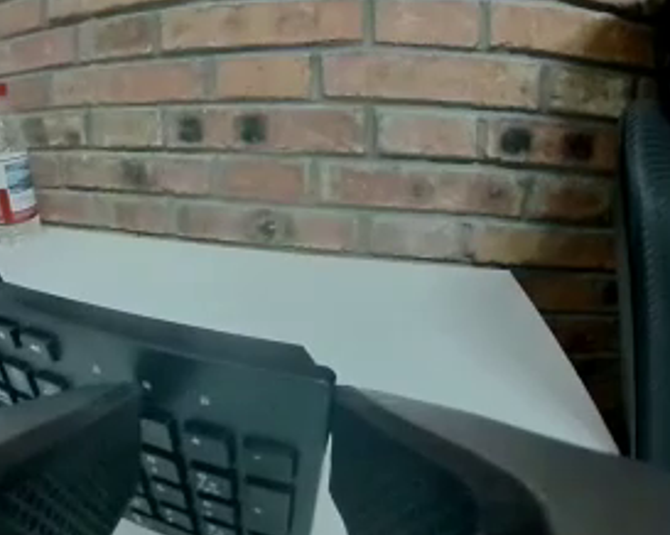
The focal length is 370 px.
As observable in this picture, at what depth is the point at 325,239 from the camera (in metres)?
0.444

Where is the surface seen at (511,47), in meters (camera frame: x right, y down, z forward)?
(0.192, -0.214, 0.342)

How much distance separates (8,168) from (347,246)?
443 millimetres

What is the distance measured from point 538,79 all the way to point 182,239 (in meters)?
0.456

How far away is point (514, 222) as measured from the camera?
0.423 m

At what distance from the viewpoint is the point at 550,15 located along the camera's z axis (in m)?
0.325

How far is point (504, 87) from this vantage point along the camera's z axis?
1.182 feet

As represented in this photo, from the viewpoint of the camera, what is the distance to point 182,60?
354 mm

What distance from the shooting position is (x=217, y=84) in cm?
36.7

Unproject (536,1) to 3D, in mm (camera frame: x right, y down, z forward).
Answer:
(222, -257, 319)

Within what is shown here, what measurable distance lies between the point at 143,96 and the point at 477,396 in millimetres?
452

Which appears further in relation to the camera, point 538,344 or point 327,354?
point 538,344

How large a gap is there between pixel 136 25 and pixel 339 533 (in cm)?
50.1

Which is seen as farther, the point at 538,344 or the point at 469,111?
the point at 469,111

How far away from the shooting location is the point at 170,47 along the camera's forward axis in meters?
0.347

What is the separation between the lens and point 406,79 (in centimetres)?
36.1

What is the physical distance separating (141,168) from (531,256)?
488mm

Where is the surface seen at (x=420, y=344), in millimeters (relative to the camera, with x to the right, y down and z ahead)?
(71, 64, 318)

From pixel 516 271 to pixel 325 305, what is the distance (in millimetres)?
245

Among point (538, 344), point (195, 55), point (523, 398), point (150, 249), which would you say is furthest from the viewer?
point (150, 249)

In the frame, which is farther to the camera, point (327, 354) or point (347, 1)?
point (347, 1)

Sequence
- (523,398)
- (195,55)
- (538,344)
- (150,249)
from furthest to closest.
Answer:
1. (150,249)
2. (195,55)
3. (538,344)
4. (523,398)

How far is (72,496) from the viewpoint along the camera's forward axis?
60 mm
